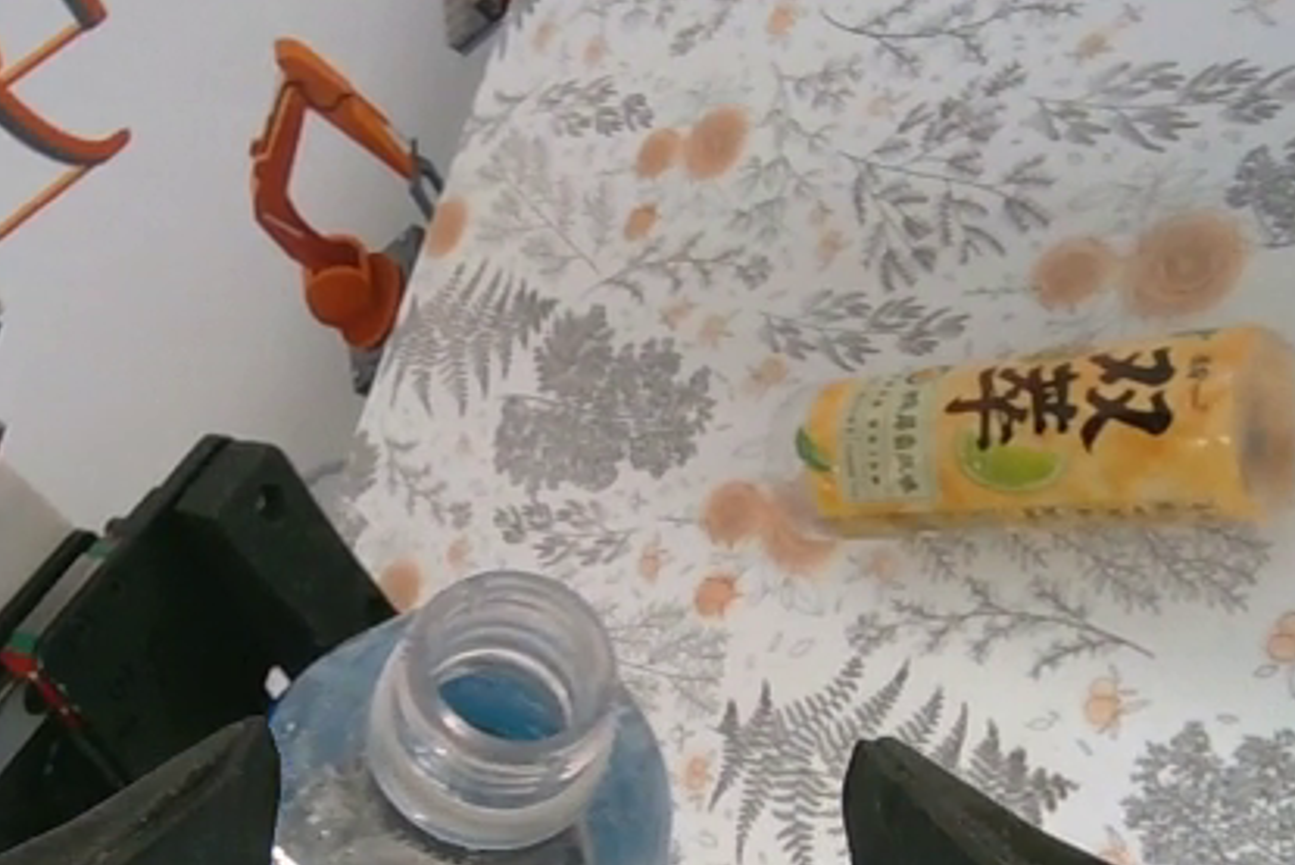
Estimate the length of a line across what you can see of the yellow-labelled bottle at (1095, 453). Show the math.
Actual size: about 5.4 cm
Edges: (1093, 348), (1097, 514)
Apparent size = sqrt((1097 - 1093)^2 + (514 - 348)^2) = 166 px
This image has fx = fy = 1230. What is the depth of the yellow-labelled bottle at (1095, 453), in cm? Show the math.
Depth = focal length * actual size / apparent size = 1230 * 5.4 / 166 = 40.0 cm
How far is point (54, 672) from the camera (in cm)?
21.1
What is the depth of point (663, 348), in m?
0.62
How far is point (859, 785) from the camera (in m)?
0.14
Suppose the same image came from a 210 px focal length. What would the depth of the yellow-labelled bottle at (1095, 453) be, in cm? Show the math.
Depth = focal length * actual size / apparent size = 210 * 5.4 / 166 = 6.8 cm
